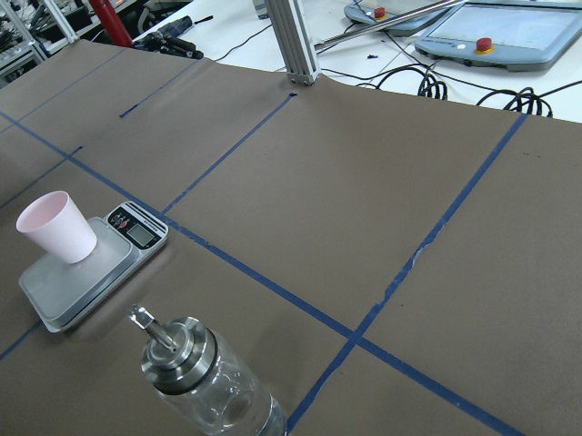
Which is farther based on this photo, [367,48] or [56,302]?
[367,48]

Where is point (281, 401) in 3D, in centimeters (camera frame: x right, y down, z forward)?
(-1.1, 18.4, 41.6)

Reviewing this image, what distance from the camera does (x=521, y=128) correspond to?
0.567 meters

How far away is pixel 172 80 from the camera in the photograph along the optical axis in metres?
1.048

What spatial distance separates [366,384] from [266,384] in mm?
102

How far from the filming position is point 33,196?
86.3 cm

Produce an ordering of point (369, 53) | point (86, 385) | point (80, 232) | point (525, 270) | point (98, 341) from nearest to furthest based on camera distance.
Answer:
point (525, 270) < point (86, 385) < point (98, 341) < point (80, 232) < point (369, 53)

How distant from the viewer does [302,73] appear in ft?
2.615

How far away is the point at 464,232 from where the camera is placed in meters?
0.483

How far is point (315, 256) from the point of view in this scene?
527 millimetres

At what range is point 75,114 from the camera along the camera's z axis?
109.2 centimetres

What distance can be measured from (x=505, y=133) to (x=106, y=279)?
1.895 ft

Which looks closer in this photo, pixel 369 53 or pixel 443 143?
pixel 443 143

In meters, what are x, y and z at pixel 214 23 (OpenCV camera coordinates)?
(-0.289, -0.718, 1.557)

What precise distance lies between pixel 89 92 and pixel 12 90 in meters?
0.460

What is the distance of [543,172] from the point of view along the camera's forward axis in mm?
506

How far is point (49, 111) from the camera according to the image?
1173mm

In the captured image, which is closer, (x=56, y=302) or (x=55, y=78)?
(x=56, y=302)

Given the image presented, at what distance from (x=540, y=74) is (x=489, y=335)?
61.0cm

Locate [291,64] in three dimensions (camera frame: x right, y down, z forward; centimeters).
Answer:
(-0.1, -29.0, 79.8)

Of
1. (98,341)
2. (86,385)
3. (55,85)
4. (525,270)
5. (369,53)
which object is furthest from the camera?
(55,85)

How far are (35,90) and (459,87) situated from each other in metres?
1.265

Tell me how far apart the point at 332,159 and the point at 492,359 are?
36.2 cm
